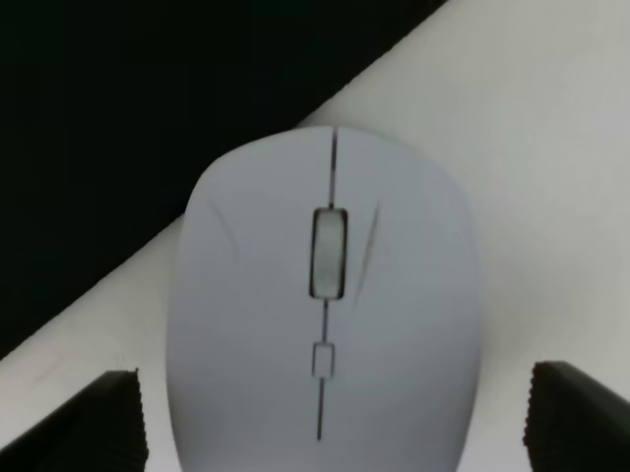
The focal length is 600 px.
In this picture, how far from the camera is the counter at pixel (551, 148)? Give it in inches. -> Its depth is about 5.0 inches.
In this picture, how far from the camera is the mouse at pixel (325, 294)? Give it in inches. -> Its depth is about 4.3 inches.
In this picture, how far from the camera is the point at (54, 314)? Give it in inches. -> Its depth is about 5.3 inches.
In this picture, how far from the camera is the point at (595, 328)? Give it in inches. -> Its depth is about 5.5 inches.
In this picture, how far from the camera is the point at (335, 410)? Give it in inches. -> Its depth is about 4.3 inches.
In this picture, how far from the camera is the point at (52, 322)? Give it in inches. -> Its depth is about 5.4 inches.
